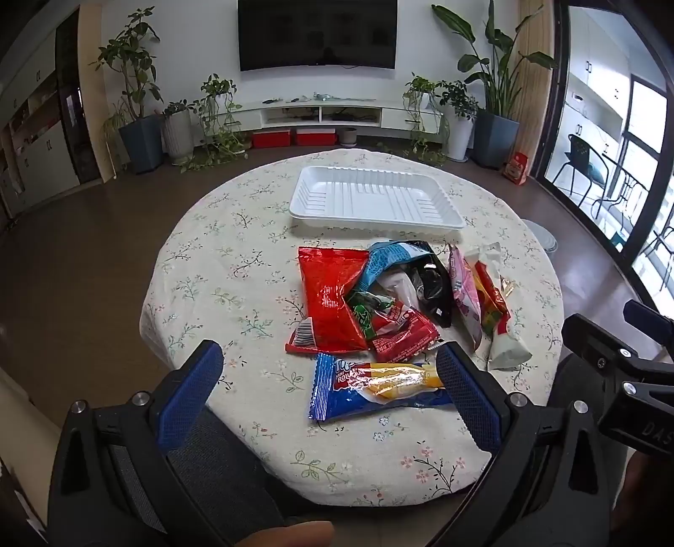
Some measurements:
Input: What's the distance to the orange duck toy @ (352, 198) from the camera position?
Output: Not in this picture.
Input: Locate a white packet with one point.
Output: (503, 336)
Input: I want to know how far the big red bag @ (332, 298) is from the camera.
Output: Approximately 22.9 cm.
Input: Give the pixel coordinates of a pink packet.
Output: (465, 294)
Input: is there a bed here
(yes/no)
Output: No.
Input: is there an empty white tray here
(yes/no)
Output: Yes.
